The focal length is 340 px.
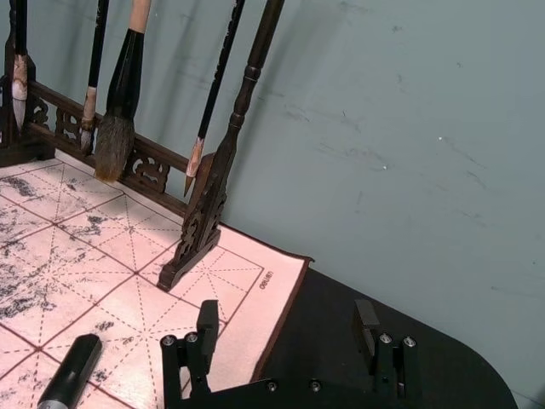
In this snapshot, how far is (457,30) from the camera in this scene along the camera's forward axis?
32.1 cm

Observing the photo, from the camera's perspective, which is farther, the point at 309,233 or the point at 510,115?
the point at 309,233

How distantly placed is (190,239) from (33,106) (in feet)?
0.762

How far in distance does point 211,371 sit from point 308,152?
0.837 ft

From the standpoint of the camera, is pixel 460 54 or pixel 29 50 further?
pixel 29 50

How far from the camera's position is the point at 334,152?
1.285 feet

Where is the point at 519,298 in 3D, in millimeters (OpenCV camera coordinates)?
(290, 109, 386)

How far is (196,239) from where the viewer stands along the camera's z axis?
330mm

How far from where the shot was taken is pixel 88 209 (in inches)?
14.71

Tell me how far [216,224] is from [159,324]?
0.124 meters

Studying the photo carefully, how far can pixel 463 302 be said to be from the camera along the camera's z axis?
40.6 cm

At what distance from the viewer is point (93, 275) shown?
297mm

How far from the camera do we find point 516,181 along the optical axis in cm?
34.8

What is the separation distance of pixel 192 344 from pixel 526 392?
0.492 metres

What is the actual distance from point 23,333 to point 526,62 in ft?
1.578

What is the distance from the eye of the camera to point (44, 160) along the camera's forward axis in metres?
0.422

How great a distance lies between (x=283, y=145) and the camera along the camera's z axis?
0.406 meters

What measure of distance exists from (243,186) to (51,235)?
0.218 meters

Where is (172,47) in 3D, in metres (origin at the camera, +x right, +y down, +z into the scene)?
(-0.119, -0.192, 0.405)

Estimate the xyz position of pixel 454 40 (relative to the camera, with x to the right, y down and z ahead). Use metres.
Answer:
(0.179, -0.161, 0.324)

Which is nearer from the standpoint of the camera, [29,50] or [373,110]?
[373,110]
